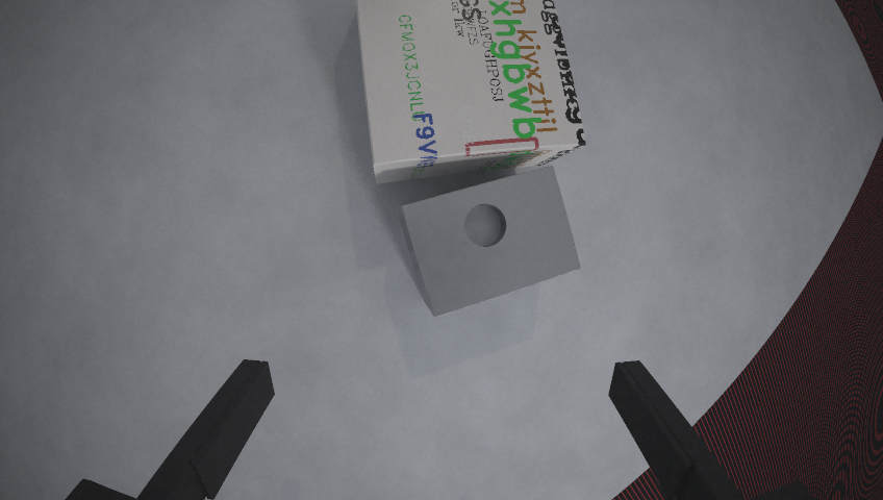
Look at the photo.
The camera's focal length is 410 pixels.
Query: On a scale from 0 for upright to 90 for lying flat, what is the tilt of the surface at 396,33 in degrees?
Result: 90°.
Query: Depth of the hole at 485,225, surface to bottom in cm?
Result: 1 centimeter.
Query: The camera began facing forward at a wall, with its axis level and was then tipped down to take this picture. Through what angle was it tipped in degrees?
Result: 82°.
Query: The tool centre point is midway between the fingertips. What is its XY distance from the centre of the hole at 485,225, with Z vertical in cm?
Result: 5 centimeters.
